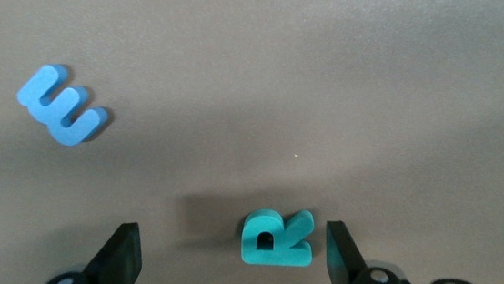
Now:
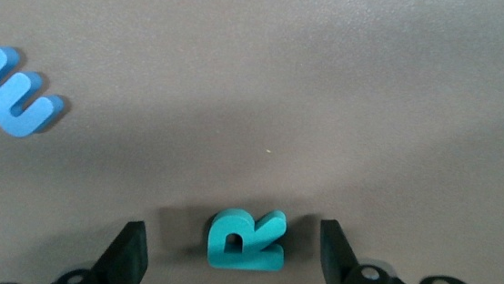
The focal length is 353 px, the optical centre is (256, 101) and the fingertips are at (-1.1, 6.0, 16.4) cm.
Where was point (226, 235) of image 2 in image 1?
[258, 234]
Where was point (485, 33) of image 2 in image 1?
[488, 29]
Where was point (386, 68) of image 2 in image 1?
[394, 64]
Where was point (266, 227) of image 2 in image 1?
[294, 226]
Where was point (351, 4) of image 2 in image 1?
[358, 2]
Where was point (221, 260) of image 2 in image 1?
[253, 257]
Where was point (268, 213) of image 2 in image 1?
[296, 213]
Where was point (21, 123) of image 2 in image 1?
[71, 133]
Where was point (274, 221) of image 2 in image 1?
[302, 220]
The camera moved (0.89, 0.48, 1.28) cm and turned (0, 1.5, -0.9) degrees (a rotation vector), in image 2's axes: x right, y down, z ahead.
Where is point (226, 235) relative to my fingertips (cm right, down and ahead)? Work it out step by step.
Match in image 1: (258, 234)
Lens distortion: small
Corrected for the turn = (258, 234) rotated by (0, -1.5, 0.9) degrees = (247, 234)
Parallax in x = 247 - 226 = 21 px
Pixels from centre = 247 - 256 = -9 px
Depth = (focal length * move right - pixels from centre * move ahead) / parallax = (353 * 0.89 - (-9) * 1.28) / 21 = (314.17 - (-11.52)) / 21 = 325.69 / 21 = 15.5 cm
Right of the camera = (x - centre x) * depth / focal length = (226 - 256) * 15.5 / 353 = -1.3 cm
Down from the camera = (y - centre y) * depth / focal length = (235 - 101) * 15.5 / 353 = 5.9 cm
Offset = (right, down, depth) - fingertips = (-1.3, 5.9, 15.5) - (-1.1, 6.0, 16.4) = (-0.2, -0.1, -0.9) cm
Between the fingers? yes
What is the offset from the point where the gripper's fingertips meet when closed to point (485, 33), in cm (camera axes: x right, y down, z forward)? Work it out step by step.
Match in image 1: (488, 29)
Lens distortion: small
Corrected for the turn = (488, 29) rotated by (0, -1.5, 0.9) degrees = (476, 34)
Parallax in x = 476 - 485 = -9 px, too small to triangulate
Estimated depth ~ 14.8 cm
Right of the camera = (x - centre x) * depth / focal length = (485 - 256) * 14.8 / 353 = 9.6 cm
Down from the camera = (y - centre y) * depth / focal length = (33 - 101) * 14.8 / 353 = -2.9 cm
Offset = (right, down, depth) - fingertips = (9.6, -2.9, 14.8) - (-1.1, 6.0, 16.4) = (10.7, -8.9, -1.6) cm
Between the fingers? no
